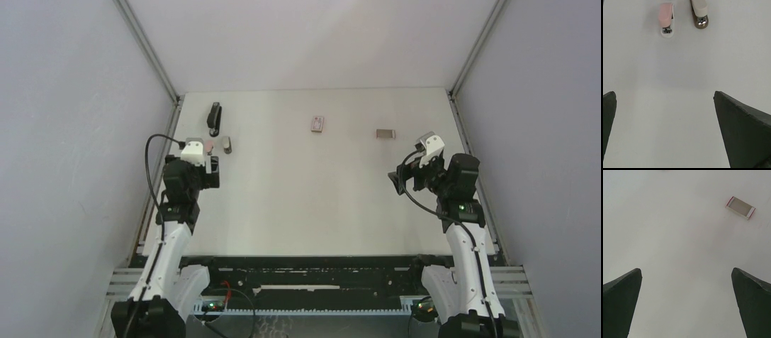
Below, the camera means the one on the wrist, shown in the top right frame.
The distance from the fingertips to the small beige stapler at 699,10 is 20 centimeters.
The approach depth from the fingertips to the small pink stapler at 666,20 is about 18 centimeters.
